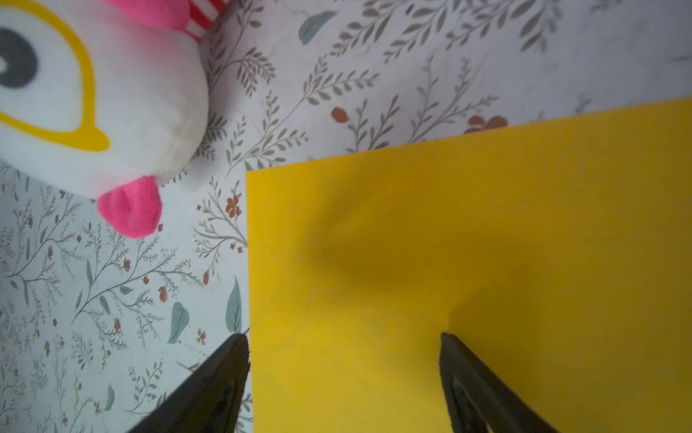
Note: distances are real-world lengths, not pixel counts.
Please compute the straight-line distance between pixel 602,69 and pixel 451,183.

5.6 cm

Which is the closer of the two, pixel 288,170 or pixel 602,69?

Closer: pixel 602,69

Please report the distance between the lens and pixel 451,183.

9.7 cm or so.

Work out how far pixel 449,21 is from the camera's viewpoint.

Depth: 9.8 cm.

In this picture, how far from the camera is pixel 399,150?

I'd estimate 10.7 cm.

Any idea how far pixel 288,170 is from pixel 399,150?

The distance is about 6.1 cm.

